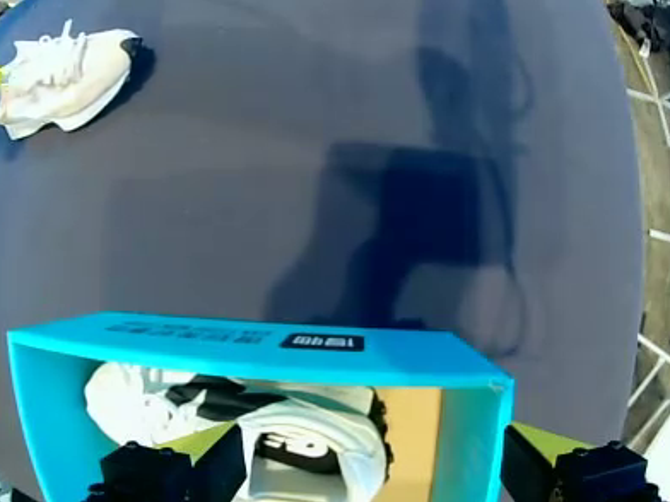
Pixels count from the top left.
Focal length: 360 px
- pixel 667,277 minus pixel 158,215 depth: 66cm.
- closest between pixel 185,379 and pixel 544,477: Pixel 544,477.
- pixel 424,130 camera range: 32cm.
- distance from camera to pixel 523,303: 31cm.
- pixel 597,405 distance to camera: 29cm.
- pixel 185,379 distance from pixel 667,277: 163cm.
